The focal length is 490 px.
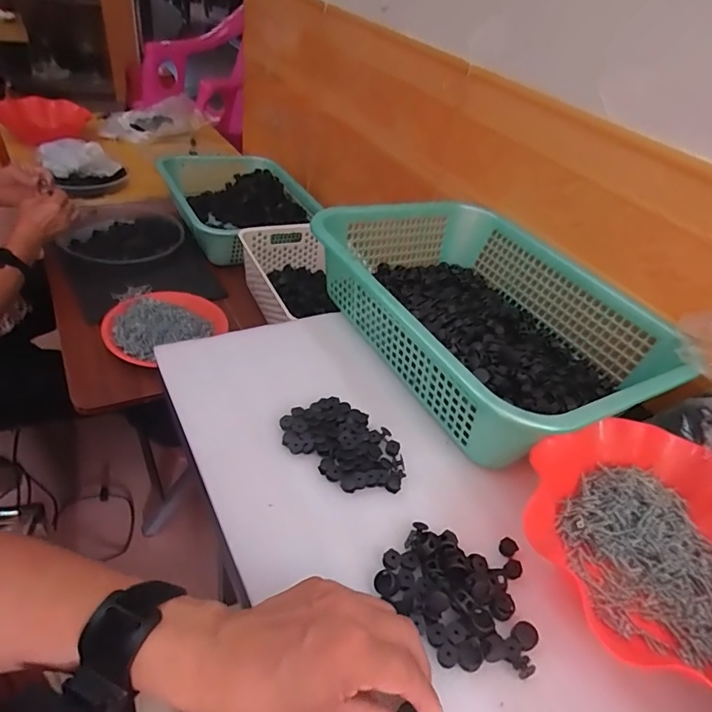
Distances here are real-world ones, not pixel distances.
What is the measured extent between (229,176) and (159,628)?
3.794 ft

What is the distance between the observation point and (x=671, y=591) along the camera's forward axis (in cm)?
38.4

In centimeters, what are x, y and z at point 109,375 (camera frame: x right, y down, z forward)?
(-37.7, 2.9, 75.2)

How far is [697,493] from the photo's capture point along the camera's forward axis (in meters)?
0.436

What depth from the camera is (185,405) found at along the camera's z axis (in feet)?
1.543

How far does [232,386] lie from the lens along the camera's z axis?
496mm

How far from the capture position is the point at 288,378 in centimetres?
49.9

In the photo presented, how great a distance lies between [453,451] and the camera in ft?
1.557

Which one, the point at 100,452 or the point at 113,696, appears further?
the point at 100,452

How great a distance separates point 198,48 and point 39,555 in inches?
90.29

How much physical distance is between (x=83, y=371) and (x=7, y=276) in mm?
188

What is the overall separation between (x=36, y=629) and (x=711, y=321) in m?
0.596

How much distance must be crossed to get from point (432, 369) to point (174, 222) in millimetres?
788

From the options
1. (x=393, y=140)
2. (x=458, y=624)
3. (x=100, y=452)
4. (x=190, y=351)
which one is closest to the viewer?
(x=458, y=624)

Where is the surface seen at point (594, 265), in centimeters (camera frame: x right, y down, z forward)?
(30.5, -11.6, 63.1)

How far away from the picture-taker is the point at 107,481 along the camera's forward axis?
45.58 inches

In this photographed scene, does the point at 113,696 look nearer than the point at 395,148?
Yes

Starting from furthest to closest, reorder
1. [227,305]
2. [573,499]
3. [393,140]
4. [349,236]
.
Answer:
[393,140]
[227,305]
[349,236]
[573,499]

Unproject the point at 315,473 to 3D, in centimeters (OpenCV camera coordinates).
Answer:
(-3.6, 10.2, 43.0)

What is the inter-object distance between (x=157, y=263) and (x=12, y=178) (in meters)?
0.265

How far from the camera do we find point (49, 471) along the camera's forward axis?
1.091 m

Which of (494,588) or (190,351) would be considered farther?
(190,351)

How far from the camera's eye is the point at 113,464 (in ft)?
3.793
